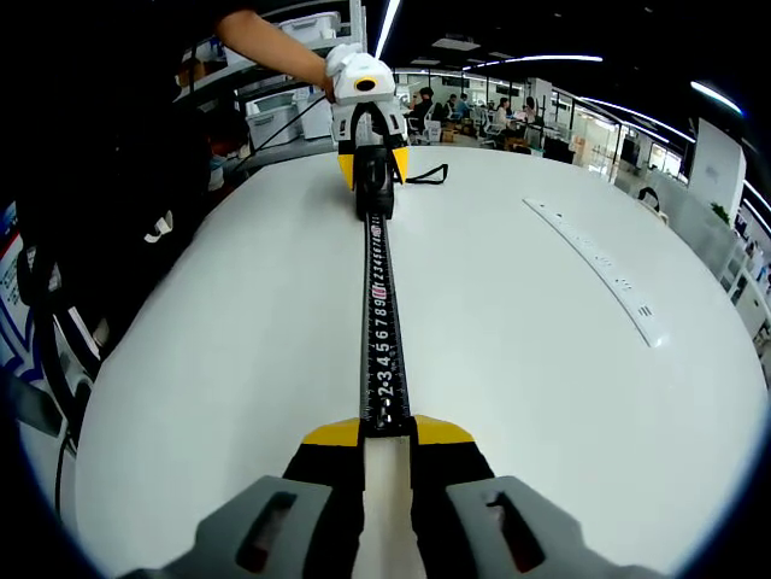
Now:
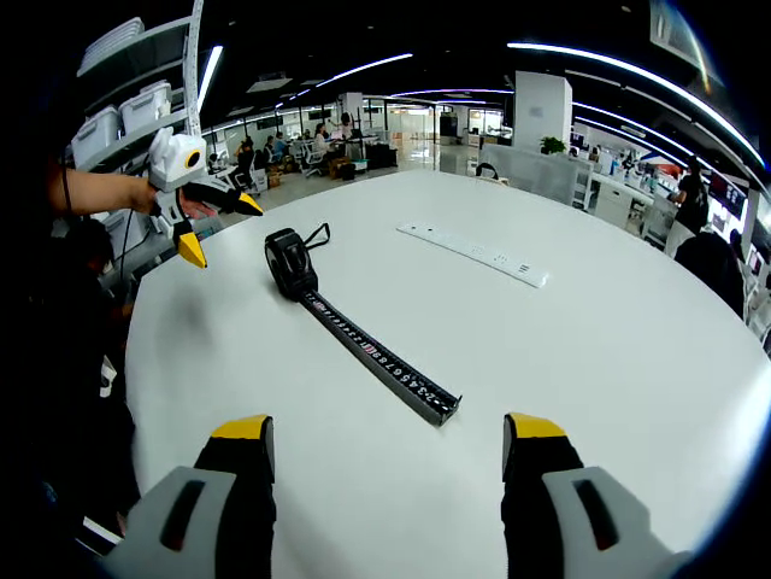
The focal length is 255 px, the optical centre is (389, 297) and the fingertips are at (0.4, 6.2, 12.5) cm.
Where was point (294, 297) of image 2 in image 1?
[361, 215]
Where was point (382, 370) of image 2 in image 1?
[367, 320]
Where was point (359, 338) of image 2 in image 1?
[381, 277]
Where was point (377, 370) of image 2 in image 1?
[365, 317]
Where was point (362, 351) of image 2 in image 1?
[368, 291]
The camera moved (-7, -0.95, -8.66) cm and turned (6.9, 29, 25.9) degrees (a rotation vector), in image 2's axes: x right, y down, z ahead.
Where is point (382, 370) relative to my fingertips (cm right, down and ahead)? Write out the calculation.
Same point in image 1: (367, 320)
Lens distortion: small
Without the rotation = (367, 320) rotated by (-6.9, -29, -25.9) degrees = (245, 400)
Parallax in x = 245 - 382 = -137 px
Pixels from centre = 245 - 389 = -144 px
Depth = (focal length × move right - pixels from centre × move ahead) / parallax = (255 × (-7) - (-144) × (-8.66)) / (-137) = (-1785 - 1247.04) / (-137) = -3032.04 / (-137) = 22.1 cm
Right of the camera ≈ -0.6 cm
Down from the camera ≈ 6.6 cm
From the fingertips = (right, down, depth) - fingertips = (-0.6, 6.6, 22.1) - (0.4, 6.2, 12.5) = (-1.0, 0.4, 9.6) cm
Between the fingers? no
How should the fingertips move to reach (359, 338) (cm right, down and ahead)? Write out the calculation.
Same point in image 1: (381, 277)
Lens distortion: small
Without the rotation = (381, 277) rotated by (-6.9, -29, -25.9) degrees = (240, 346)
Parallax in x = 240 - 359 = -119 px
Pixels from centre = 240 - 389 = -149 px
Depth = (focal length × move right - pixels from centre × move ahead) / parallax = (255 × (-7) - (-149) × (-8.66)) / (-119) = (-1785 - 1290.34) / (-119) = -3075.34 / (-119) = 25.8 cm
Right of the camera = (x - centre x) × depth / focal length = (359 - 389) × 25.8 / 255 = -3.0 cm
Down from the camera = (y - centre y) × depth / focal length = (338 - 297) × 25.8 / 255 = 4.1 cm
From the fingertips = (right, down, depth) - fingertips = (-3.0, 4.1, 25.8) - (0.4, 6.2, 12.5) = (-3.4, -2.1, 13.3) cm
Between the fingers? no
